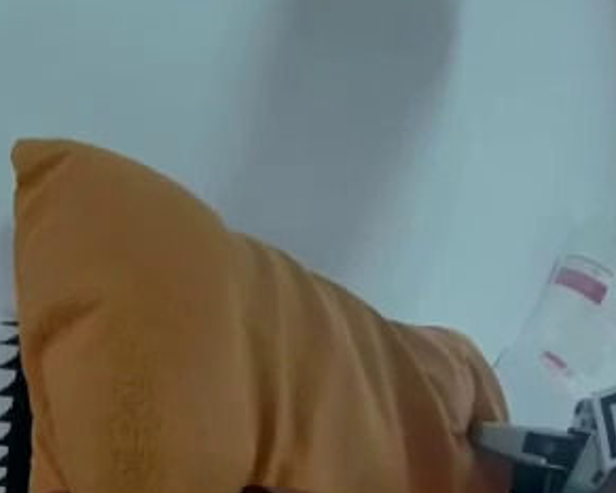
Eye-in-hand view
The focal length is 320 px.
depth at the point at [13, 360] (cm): 13
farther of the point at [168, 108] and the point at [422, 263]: point at [422, 263]
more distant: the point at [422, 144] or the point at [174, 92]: point at [422, 144]
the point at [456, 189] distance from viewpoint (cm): 45
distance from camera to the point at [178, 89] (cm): 20
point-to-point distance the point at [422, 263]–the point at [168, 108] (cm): 37
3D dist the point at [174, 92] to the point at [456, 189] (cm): 37
